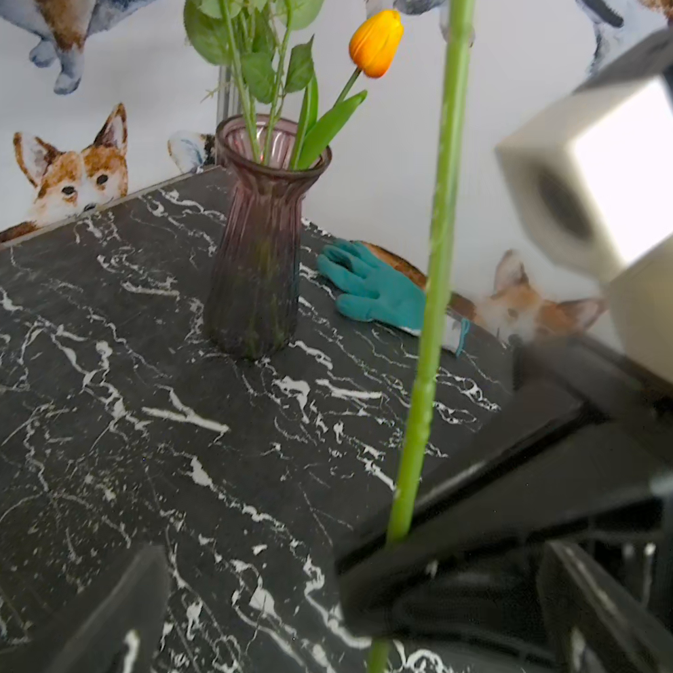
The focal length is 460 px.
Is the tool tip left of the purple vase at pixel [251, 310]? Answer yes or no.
no
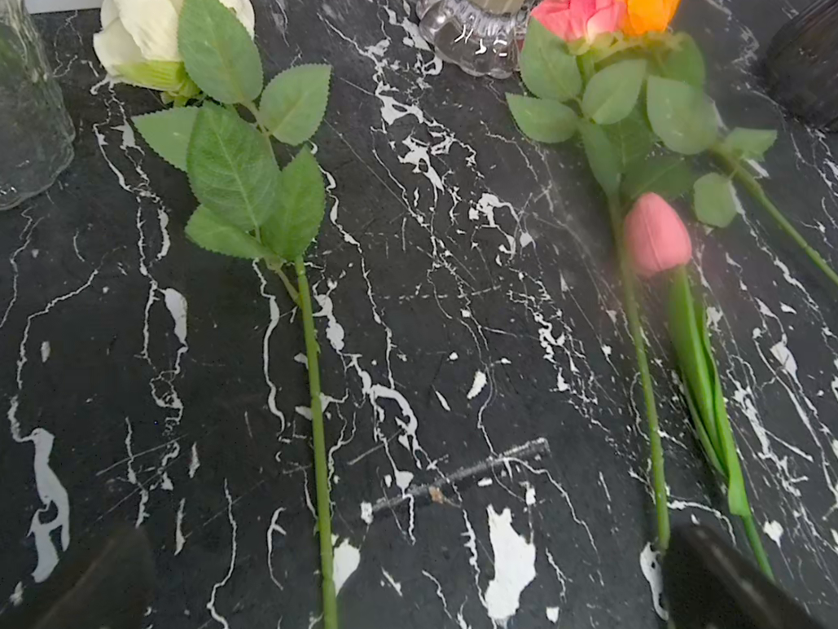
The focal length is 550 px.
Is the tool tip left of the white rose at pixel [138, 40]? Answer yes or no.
no
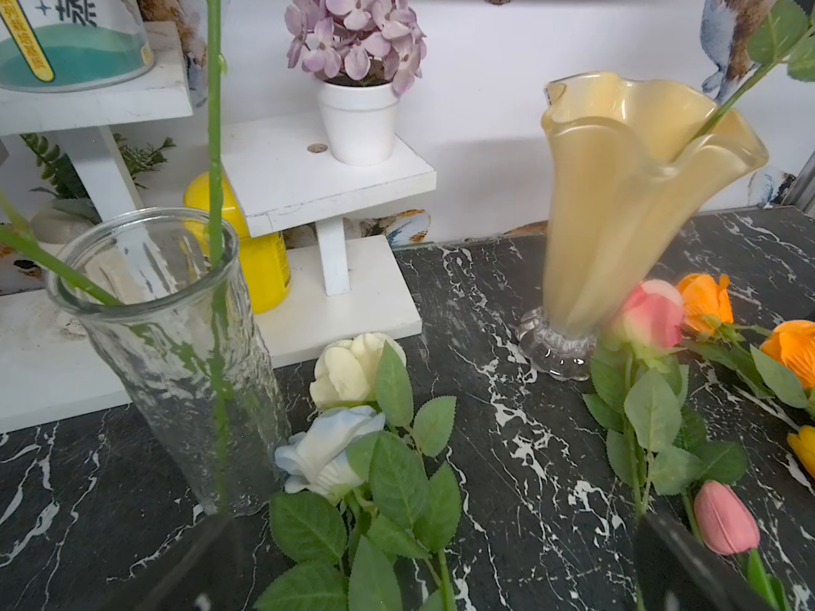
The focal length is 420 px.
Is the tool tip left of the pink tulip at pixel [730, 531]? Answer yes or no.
yes
